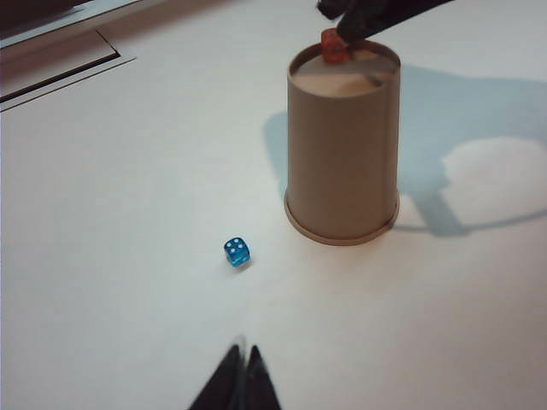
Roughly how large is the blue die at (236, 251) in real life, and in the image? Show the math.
Actual size ~ 1.6 cm
Opposite edges: (230, 239), (242, 263)
Size in pixels = sqrt((242 - 230)**2 + (263 - 239)**2) = 27 px
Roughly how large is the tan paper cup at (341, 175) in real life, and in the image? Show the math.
Actual size ~ 9.8 cm
Opposite edges: (340, 244), (343, 63)
Size in pixels = sqrt((343 - 340)**2 + (244 - 63)**2) = 181 px
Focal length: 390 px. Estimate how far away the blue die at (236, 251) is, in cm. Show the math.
Depth = focal length * actual size / size in pixels = 390 * 1.6 / 27 = 23.1 cm
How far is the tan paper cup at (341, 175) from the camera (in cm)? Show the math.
Depth = focal length * actual size / size in pixels = 390 * 9.8 / 181 = 21.1 cm
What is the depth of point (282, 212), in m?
0.249
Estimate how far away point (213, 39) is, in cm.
42.3
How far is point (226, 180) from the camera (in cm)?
27.4
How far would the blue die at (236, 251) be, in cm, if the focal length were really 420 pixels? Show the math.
Depth = focal length * actual size / size in pixels = 420 * 1.6 / 27 = 24.9 cm
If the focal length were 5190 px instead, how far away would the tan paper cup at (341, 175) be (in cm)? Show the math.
Depth = focal length * actual size / size in pixels = 5190 * 9.8 / 181 = 281.0 cm
